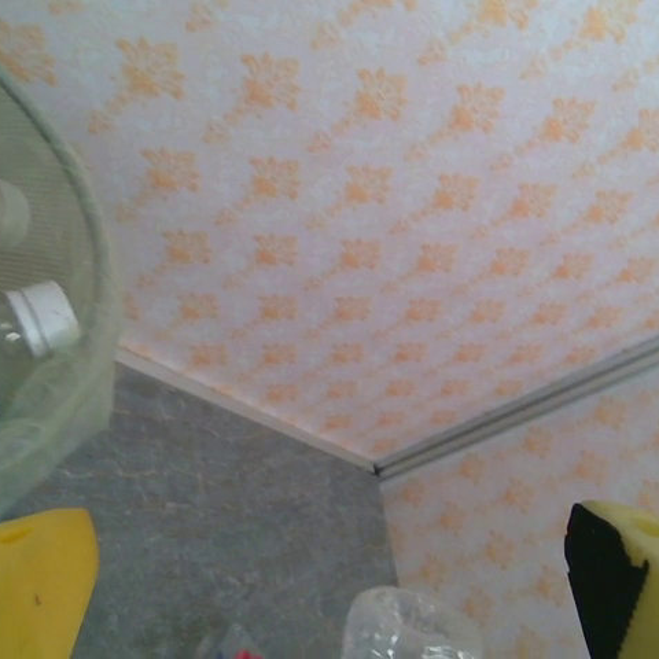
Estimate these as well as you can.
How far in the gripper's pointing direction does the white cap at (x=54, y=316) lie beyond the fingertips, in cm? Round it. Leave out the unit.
14

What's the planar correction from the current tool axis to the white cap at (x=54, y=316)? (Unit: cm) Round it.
12 to the left; 2 down

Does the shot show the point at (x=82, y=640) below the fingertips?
yes

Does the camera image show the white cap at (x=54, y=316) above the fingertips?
yes

